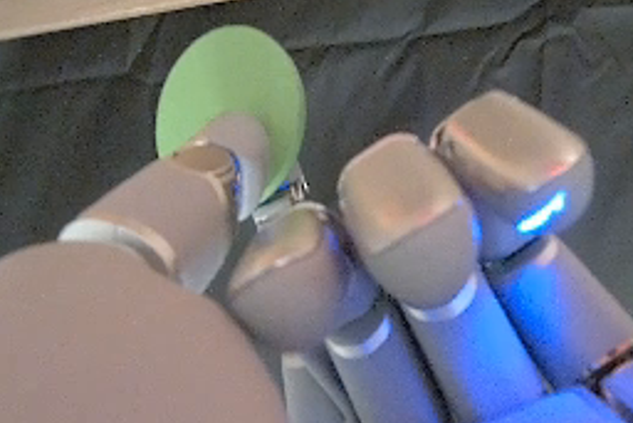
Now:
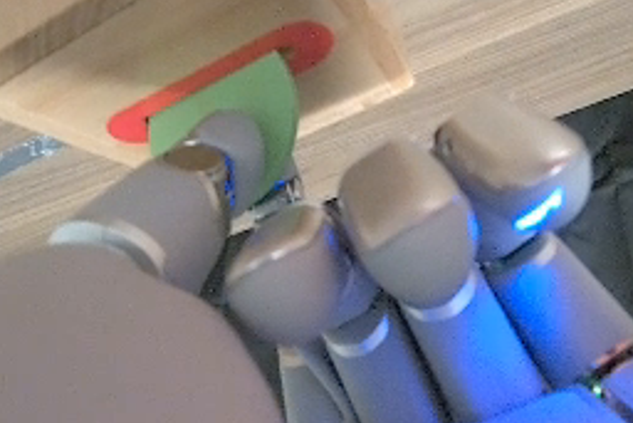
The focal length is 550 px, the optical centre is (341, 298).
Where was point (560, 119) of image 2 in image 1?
out of view
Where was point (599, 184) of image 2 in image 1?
[532, 33]
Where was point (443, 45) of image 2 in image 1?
out of view
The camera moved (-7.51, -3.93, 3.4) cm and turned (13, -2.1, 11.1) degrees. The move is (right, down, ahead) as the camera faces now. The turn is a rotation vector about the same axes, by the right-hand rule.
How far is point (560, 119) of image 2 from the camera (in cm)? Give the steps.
Same point in image 1: out of view, so can't triangulate
Depth by eye: about 49.9 cm
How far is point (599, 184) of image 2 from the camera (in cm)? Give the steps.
Same point in image 1: (532, 33)
Lens distortion: small, but non-square pixels can throw off triangulation
Depth by eye: about 49.0 cm
